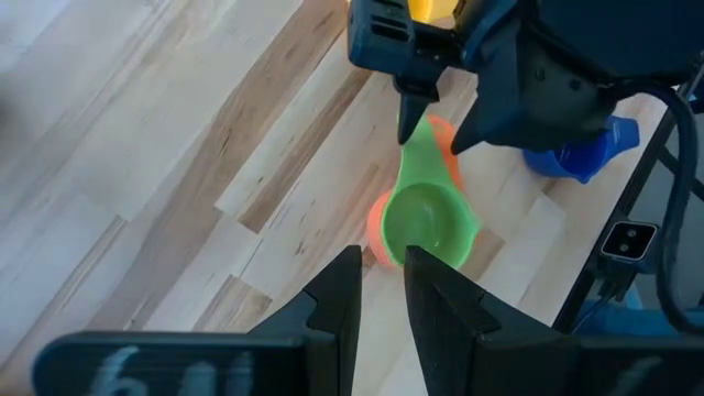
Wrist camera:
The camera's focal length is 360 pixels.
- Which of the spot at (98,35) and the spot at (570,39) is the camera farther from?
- The spot at (98,35).
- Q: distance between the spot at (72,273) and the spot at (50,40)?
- Around 18.1 cm.
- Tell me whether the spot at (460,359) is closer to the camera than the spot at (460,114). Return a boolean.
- True
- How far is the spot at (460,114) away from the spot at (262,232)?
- Around 22.6 cm.
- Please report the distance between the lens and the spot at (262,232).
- Around 31.2 cm.
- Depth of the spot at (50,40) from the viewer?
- Around 27.2 cm.
